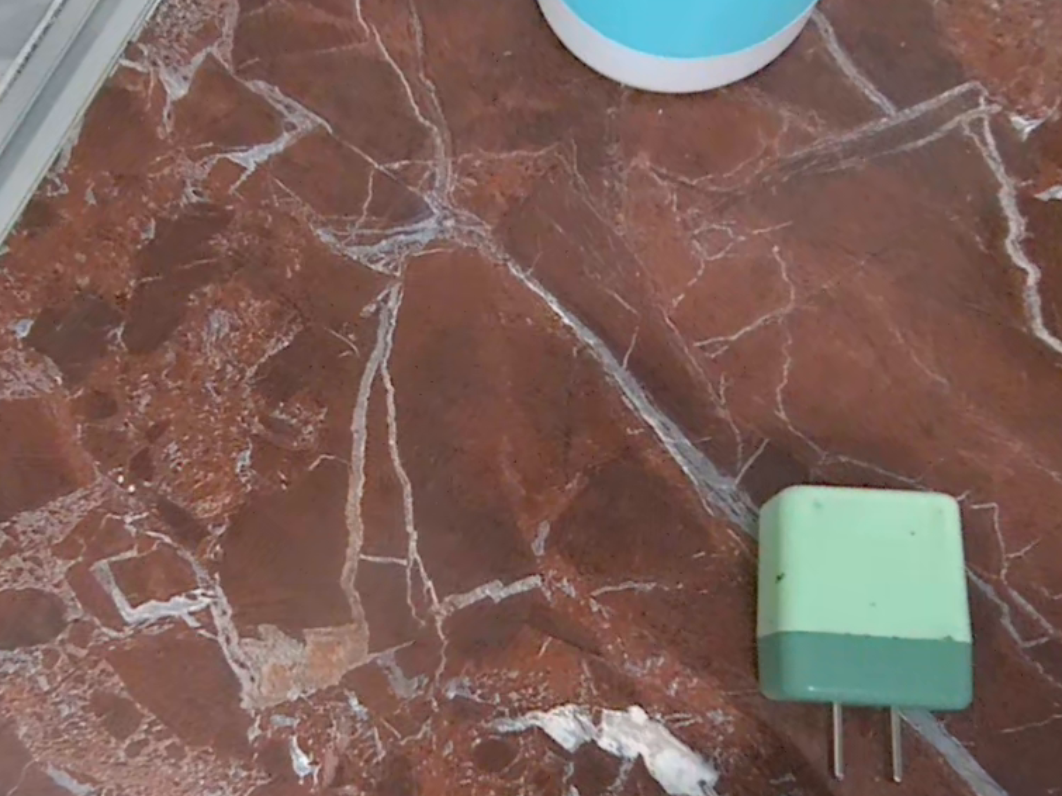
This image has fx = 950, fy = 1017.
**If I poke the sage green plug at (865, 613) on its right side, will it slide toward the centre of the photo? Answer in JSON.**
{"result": "yes"}

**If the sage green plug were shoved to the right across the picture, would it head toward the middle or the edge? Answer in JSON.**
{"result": "the edge"}

